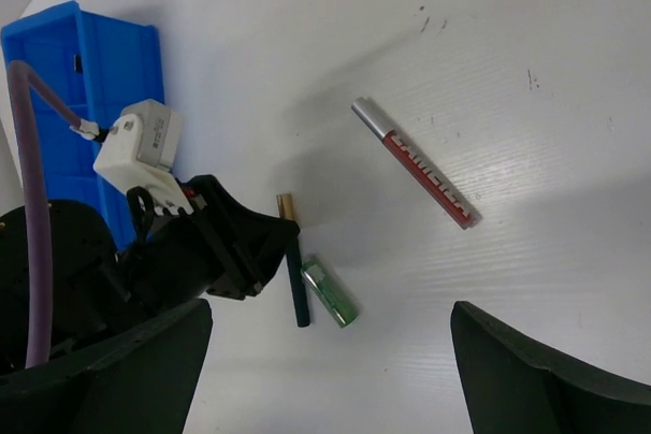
Give the distance from the end effector fingertips to the dark pencil.
(1) 158 millimeters (2) 262 millimeters (3) 433 millimeters (4) 96 millimeters
=> 2
how far forward must the claw go to be level with the green balm stick
(1) 80 millimeters (2) 144 millimeters
=> 2
Side offset from my fingertips to the green balm stick?
=> 13 millimeters left.
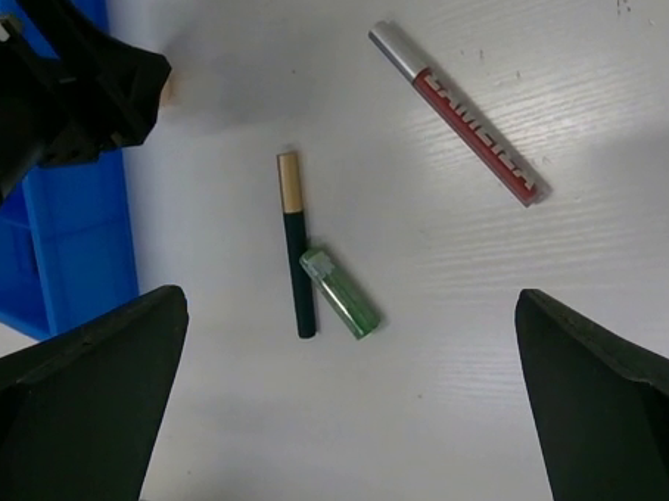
Give the distance from the end effector fingertips to the dark pencil located at <291, 184>.
(1) 248 millimeters (2) 423 millimeters
=> 1
how far forward must the claw go to be level with the short green pencil located at <333, 282>
(1) 281 millimeters (2) 136 millimeters
=> 2
Side offset from my fingertips to the short green pencil located at <333, 282>?
=> 20 millimeters left.
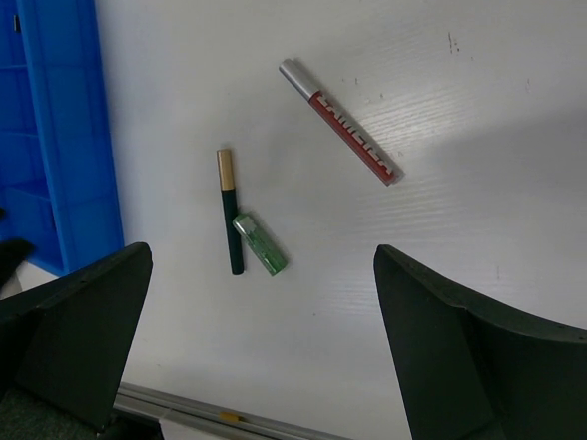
Give the distance from the end effector fingertips to the green balm stick.
(1) 231 millimeters (2) 58 millimeters (3) 116 millimeters (4) 29 millimeters
=> 1
how far forward must the claw go to be level with the dark pencil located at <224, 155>
(1) 729 millimeters (2) 200 millimeters (3) 382 millimeters
=> 2
Side offset from my fingertips to the dark pencil?
(1) 47 millimeters left (2) 47 millimeters right
=> 1
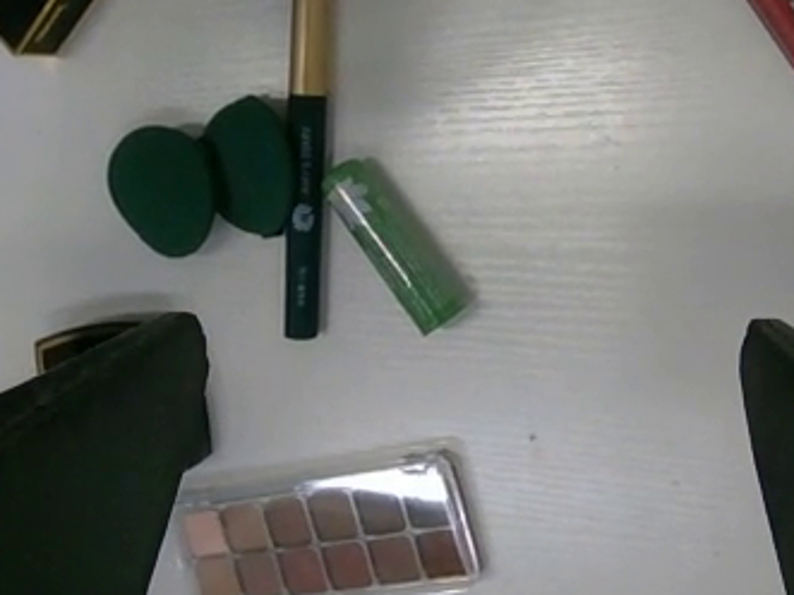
Give the distance from the end effector fingertips to the green tube.
(1) 91 millimeters (2) 192 millimeters
=> 2
how far forward must the claw go to be level with the eyeshadow palette located at <358, 529>
(1) 26 millimeters (2) 40 millimeters (3) 61 millimeters
=> 3
Side offset from my fingertips to the eyeshadow palette located at <358, 529>?
(1) 52 millimeters left (2) 52 millimeters right
=> 1
